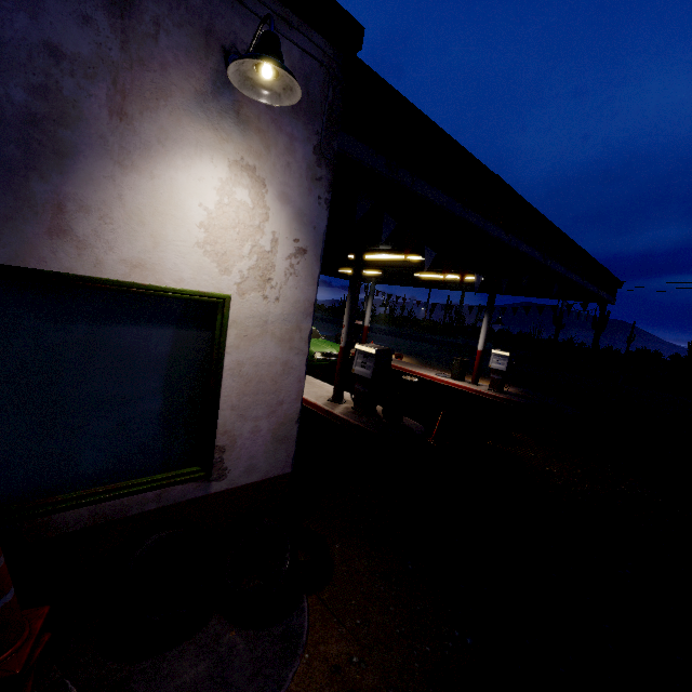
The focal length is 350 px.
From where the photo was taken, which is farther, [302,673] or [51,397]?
[302,673]

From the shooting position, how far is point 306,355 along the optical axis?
3.48m

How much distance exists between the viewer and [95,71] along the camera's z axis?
6.64 feet

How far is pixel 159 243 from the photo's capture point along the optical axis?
2.42 meters

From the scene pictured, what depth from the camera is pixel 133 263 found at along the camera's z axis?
2336 millimetres

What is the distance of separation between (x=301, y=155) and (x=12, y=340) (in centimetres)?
247

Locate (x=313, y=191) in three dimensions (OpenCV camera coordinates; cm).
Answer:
(-30, -141, 317)

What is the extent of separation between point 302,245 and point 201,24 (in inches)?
63.8

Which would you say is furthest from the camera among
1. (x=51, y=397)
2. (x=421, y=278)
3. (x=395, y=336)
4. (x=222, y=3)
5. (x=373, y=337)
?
(x=395, y=336)

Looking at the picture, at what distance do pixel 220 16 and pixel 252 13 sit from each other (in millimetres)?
277

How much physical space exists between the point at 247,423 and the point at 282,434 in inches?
17.4

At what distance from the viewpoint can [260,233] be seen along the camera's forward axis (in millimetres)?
2898

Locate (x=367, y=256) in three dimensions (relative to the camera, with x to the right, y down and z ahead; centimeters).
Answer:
(65, -275, 1066)

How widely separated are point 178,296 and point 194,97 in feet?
4.50

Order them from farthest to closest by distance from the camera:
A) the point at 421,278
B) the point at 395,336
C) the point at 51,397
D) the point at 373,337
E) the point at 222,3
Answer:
the point at 395,336 → the point at 373,337 → the point at 421,278 → the point at 222,3 → the point at 51,397

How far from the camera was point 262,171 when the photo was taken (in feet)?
9.21

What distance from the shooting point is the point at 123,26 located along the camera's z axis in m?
2.07

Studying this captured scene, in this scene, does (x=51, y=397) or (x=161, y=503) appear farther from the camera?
(x=161, y=503)

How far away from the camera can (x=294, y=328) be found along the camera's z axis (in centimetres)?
332

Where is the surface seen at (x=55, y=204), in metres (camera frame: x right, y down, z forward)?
(-1.69, -0.82, 2.02)

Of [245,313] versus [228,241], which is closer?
[228,241]

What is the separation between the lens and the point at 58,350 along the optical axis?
86.7 inches

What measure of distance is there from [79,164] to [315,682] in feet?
12.2
